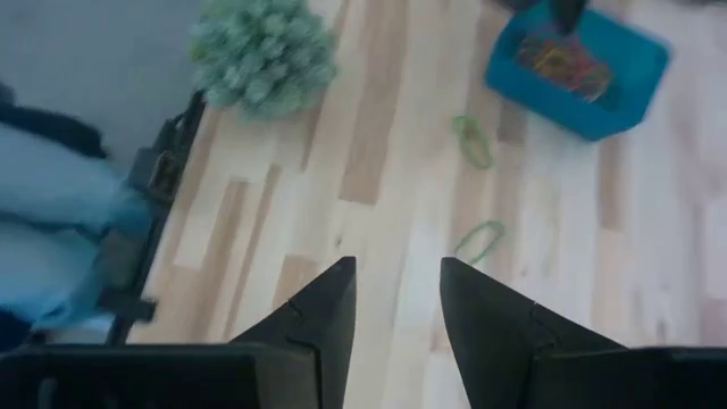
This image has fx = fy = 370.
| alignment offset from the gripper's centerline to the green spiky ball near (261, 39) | 10.6 centimeters left, then 8.1 centimeters up. |
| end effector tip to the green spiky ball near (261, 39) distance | 30.2 centimeters. |
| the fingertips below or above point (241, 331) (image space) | Above. |
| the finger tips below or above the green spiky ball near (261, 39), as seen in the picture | Below. |
